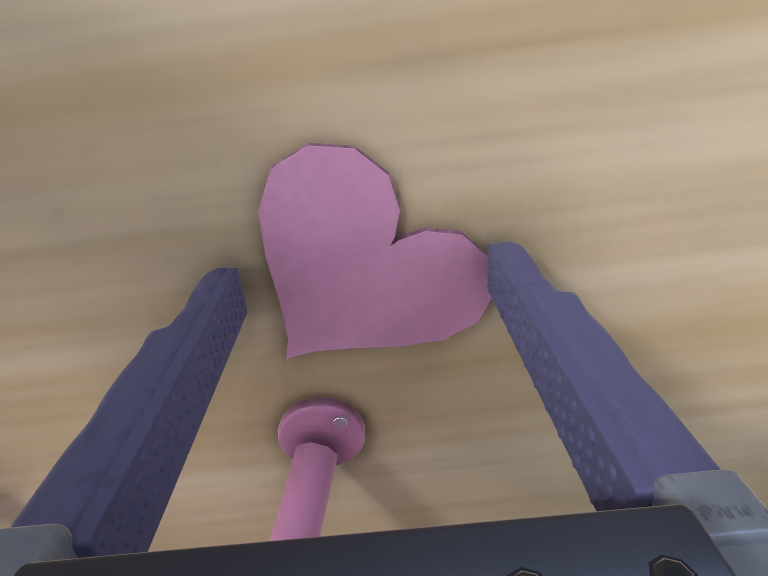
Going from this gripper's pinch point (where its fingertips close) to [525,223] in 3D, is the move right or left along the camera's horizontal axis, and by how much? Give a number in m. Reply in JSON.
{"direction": "right", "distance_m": 0.054}

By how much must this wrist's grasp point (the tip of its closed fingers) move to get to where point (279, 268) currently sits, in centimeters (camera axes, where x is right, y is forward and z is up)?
(-2.9, 0.3, 0.3)

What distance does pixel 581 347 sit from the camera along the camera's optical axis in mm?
107

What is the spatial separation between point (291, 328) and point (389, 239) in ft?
0.162

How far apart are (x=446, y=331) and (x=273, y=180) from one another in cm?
8.1

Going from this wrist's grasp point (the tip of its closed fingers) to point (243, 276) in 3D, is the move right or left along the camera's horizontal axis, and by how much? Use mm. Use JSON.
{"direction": "left", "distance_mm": 42}

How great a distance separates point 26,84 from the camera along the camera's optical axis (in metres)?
0.142

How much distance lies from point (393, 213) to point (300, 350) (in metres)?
0.064

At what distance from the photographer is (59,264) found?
0.171 meters

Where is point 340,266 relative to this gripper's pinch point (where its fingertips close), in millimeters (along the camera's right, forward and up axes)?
(-8, 3, 4)

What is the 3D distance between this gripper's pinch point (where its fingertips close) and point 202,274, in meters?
0.057

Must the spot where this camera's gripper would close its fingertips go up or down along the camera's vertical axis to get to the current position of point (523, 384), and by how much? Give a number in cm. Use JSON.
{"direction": "down", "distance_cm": 4.2}

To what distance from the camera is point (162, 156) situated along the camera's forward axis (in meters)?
0.154

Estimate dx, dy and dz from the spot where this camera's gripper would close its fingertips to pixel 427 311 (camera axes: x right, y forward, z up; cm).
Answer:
(2.2, 1.4, -1.2)

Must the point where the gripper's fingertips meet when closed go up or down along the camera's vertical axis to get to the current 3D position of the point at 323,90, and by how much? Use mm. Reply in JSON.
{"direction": "up", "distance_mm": 54}

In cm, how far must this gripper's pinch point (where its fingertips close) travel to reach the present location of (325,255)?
1.5

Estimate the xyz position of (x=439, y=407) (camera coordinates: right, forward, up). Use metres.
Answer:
(0.023, 0.210, -0.050)

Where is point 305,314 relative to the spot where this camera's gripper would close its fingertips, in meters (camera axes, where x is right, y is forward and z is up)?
(-0.022, 0.012, -0.013)

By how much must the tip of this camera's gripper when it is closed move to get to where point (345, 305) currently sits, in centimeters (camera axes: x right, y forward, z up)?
(-0.7, 1.1, -0.9)

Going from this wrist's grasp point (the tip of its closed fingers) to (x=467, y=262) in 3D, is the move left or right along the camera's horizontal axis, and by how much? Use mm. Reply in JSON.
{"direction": "right", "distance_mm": 35}
